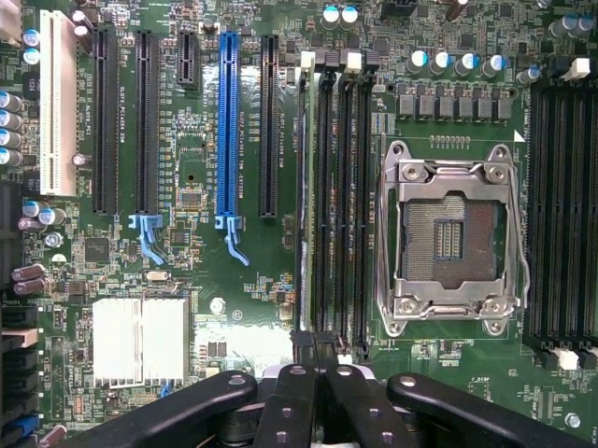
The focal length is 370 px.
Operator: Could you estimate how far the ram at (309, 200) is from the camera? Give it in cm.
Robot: 18.9 cm
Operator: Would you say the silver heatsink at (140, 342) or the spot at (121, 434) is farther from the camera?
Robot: the silver heatsink at (140, 342)
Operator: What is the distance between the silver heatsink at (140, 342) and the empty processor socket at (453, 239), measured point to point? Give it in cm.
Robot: 16.9 cm
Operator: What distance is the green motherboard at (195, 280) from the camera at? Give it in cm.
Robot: 19.0 cm
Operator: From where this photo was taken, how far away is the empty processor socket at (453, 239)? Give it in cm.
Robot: 19.4 cm
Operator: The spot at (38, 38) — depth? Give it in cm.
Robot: 17.6 cm
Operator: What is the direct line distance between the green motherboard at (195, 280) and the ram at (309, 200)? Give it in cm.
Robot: 7.2 cm
